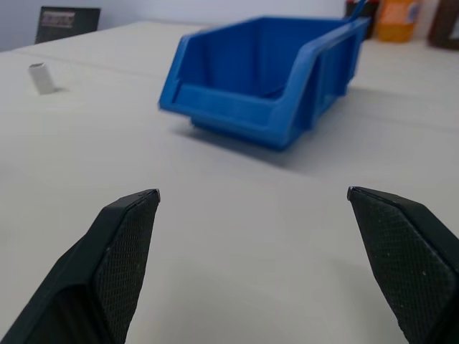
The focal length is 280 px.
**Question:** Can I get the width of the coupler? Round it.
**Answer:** About 2 cm, judging by the image.

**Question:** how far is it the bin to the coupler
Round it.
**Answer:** approx 28 cm

